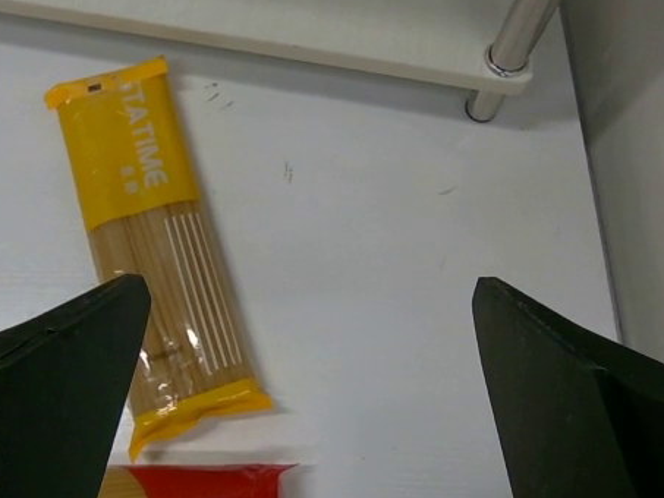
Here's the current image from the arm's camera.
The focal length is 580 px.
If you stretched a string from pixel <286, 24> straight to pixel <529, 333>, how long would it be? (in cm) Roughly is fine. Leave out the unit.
34

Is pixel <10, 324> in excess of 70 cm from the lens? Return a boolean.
False

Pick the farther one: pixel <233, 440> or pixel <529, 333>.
pixel <233, 440>

